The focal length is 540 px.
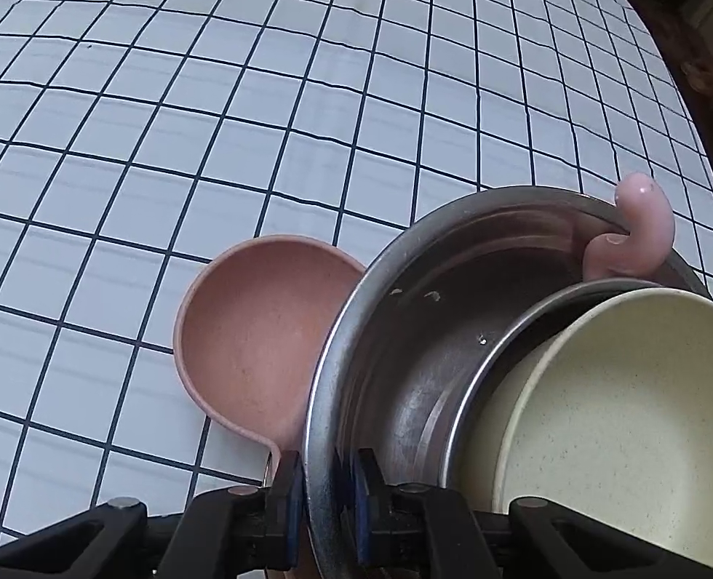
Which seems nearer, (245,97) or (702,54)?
(245,97)

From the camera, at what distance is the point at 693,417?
0.508 ft

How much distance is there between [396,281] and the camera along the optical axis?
162 mm

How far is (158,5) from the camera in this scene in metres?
0.338

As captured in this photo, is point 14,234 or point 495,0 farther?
point 495,0

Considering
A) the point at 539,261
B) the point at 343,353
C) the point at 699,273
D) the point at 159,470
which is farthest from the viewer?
the point at 699,273

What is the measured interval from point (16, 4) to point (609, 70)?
1.672 ft

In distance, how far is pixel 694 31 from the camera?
7.772ft

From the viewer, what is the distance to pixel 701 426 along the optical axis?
0.503ft

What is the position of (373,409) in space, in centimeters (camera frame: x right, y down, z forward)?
(0.5, 3.5, 15.8)

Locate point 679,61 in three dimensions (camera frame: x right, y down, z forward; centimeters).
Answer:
(159.8, -115.0, 217.2)

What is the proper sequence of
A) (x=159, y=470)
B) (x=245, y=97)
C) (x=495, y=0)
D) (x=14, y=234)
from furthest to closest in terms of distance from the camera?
1. (x=495, y=0)
2. (x=245, y=97)
3. (x=14, y=234)
4. (x=159, y=470)

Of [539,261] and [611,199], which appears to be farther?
[611,199]

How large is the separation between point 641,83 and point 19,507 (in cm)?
58.2

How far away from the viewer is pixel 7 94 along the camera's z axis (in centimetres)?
27.3

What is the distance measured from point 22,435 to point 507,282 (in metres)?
0.205

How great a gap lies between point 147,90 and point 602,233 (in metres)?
0.263

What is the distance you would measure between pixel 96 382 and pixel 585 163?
1.128 feet

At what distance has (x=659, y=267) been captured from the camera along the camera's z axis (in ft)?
0.542

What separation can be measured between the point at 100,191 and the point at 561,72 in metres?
0.371

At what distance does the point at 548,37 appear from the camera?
441 mm

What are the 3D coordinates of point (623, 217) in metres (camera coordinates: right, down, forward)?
(0.091, -0.026, 0.168)

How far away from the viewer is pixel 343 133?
1.035ft
